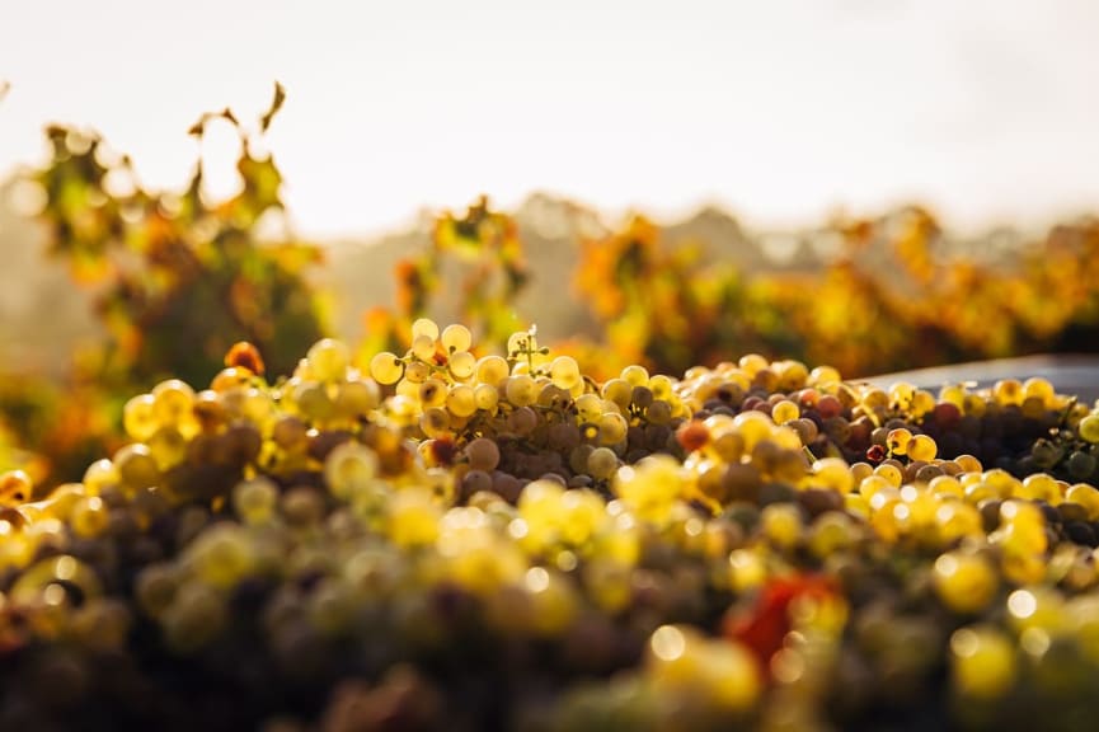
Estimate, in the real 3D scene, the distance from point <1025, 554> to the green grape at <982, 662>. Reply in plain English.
That's roughly 89 millimeters.
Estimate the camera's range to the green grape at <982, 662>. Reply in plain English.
About 310 millimeters from the camera.
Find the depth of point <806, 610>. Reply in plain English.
That's 319 millimeters.
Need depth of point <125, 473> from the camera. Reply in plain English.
Around 405 millimeters.
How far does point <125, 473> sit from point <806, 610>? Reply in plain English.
Roughly 183 millimeters in a straight line.
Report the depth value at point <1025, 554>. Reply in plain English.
Its depth is about 391 millimeters.
